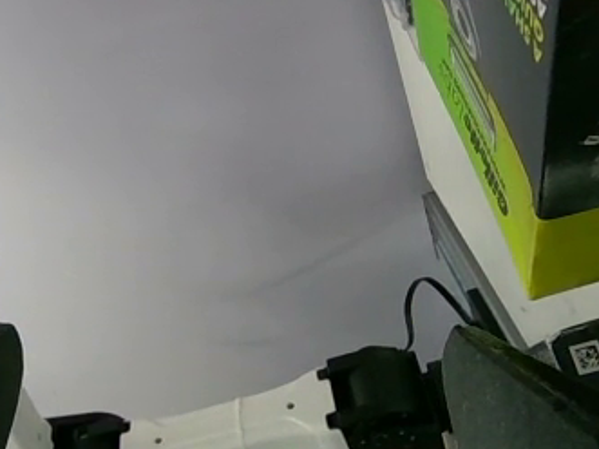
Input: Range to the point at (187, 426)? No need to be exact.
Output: 62 centimeters
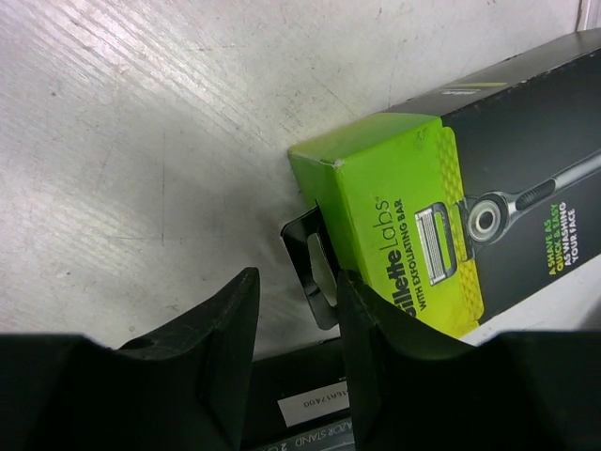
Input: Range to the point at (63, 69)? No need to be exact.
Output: 14 centimeters
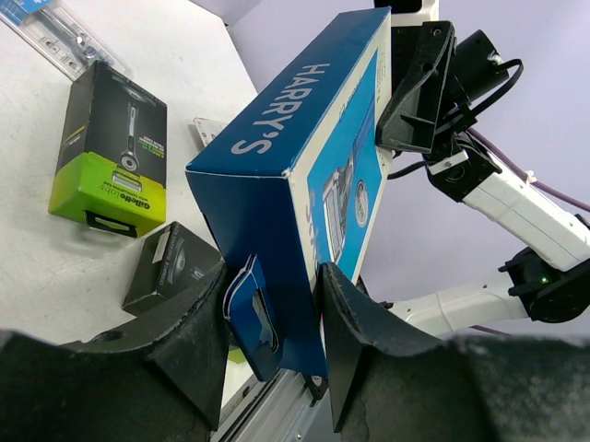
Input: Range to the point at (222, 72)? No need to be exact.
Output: 78 centimeters
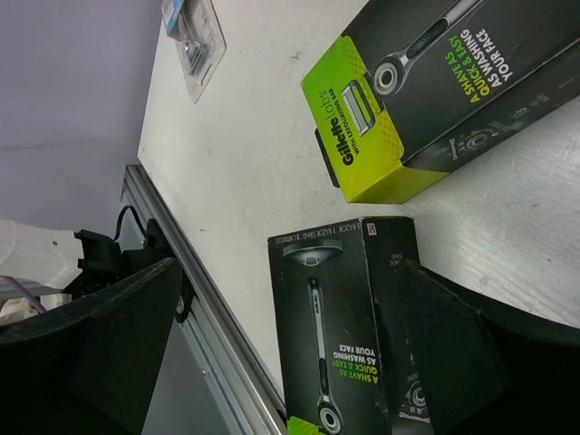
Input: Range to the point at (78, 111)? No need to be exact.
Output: 65 centimeters
